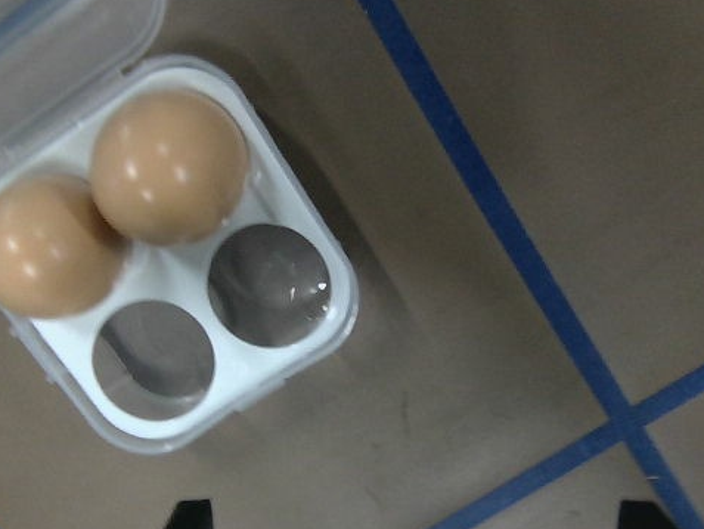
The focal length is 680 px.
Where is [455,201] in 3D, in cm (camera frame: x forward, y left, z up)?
(24.5, -3.7, 2.2)

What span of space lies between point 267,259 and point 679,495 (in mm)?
188

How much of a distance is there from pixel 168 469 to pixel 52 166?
0.126 metres

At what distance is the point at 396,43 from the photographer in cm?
23.5

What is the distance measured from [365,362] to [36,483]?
0.139 m

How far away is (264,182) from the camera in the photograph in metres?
0.207

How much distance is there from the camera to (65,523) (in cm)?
26.7

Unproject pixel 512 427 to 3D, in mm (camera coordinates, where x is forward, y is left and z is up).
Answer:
(262, -62, -63)

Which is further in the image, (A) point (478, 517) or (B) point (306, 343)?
(A) point (478, 517)

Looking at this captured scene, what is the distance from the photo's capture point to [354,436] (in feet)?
0.858

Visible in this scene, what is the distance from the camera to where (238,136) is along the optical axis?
19.9 centimetres

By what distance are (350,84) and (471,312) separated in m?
0.092

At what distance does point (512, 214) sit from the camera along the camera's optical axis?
0.807 ft

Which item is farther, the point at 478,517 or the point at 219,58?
the point at 478,517

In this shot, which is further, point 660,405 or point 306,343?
point 660,405

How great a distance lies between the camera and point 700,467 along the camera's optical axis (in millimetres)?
266

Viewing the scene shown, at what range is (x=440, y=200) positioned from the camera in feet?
0.804

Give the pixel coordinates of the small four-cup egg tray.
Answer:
(164, 253)
